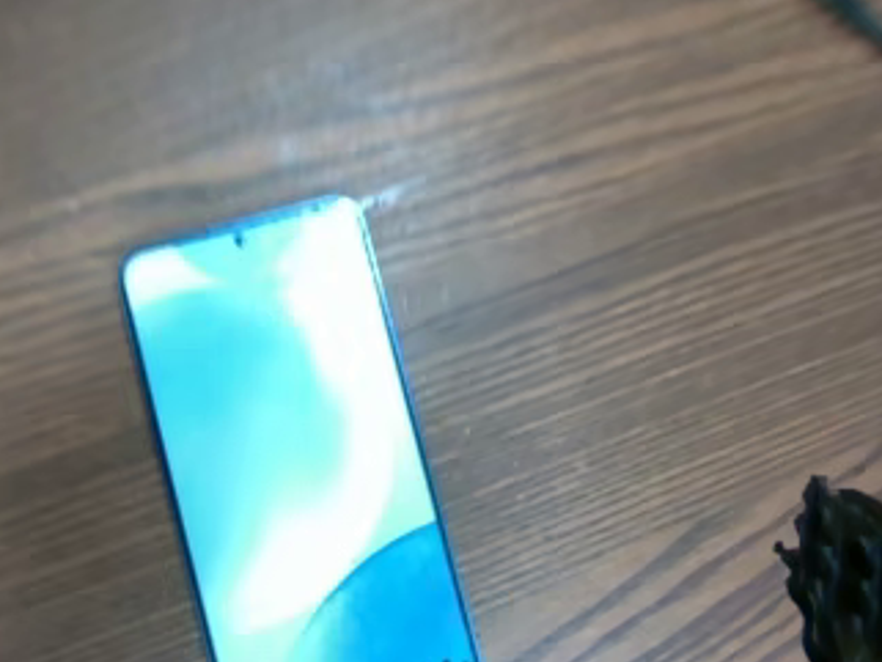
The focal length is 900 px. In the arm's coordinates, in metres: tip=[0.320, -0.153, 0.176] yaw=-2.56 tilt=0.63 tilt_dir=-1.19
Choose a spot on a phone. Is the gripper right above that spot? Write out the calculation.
Phone: at (256, 306)
Spot straight below the gripper: (292, 411)
Error right in the picture ≈ -0.011 m
Error up in the picture ≈ 0.031 m
Picture right, in the arm's axes = (cos(yaw), sin(yaw)) = (cos(-2.56), sin(-2.56)) = (-0.836, -0.549)
Picture up, in the arm's axes = (-sin(yaw), cos(yaw)) = (0.549, -0.836)
Move = error right × picture right + error up × picture up = -0.011 × (-0.836, -0.549) + 0.031 × (0.549, -0.836) = (0.026, -0.020) m
New position = tip + move = (0.320, -0.153) + (0.026, -0.020) = (0.346, -0.173) m
Distance to move = √(0.026² + (-0.020)²) = 0.033 m
Lined up (within 0.02 m)? 0.033 ≥ 0.02, so no
